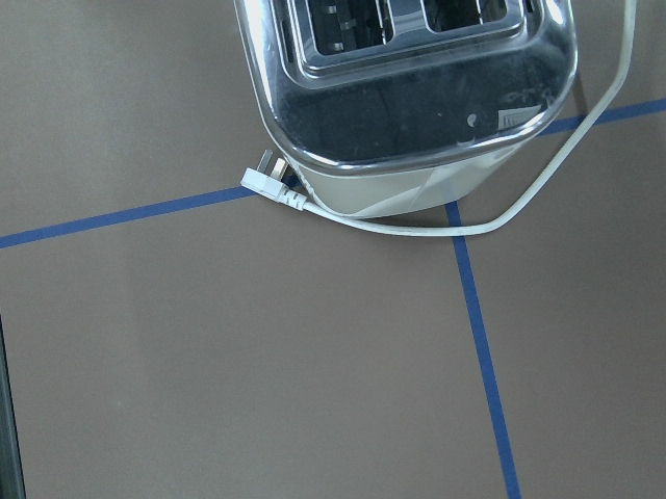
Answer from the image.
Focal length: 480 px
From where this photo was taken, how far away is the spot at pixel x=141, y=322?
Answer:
It's 41.3 centimeters away.
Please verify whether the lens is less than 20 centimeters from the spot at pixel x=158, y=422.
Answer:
No
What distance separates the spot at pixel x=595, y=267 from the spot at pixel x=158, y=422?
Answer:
I'd say 38.1 centimeters.
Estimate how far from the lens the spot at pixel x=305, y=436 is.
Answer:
Somewhere near 39.6 centimeters.
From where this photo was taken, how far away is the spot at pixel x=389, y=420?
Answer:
About 39.1 centimeters.
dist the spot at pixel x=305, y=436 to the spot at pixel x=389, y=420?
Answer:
7.0 centimeters
